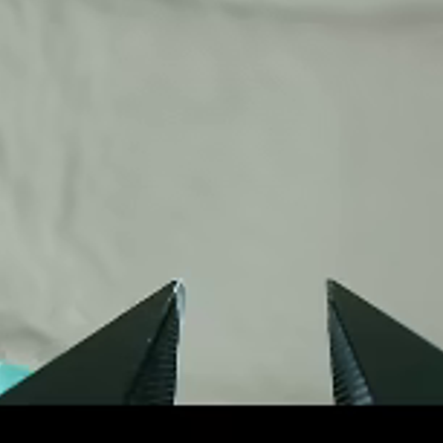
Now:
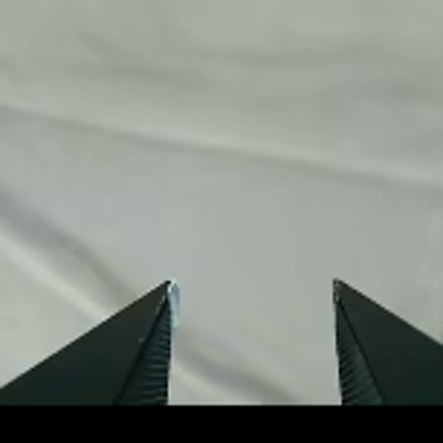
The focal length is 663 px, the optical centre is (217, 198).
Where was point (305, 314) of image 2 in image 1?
hidden
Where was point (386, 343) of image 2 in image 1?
on the gripper
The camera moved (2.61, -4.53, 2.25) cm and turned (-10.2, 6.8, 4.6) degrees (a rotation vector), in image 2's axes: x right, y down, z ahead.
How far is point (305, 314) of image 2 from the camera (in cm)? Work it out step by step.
In image 1: hidden, so can't triangulate
Depth by eye: about 33.5 cm
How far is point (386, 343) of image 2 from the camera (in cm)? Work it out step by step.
In image 1: it moves with the camera, so can't triangulate
Depth by eye: about 12.6 cm
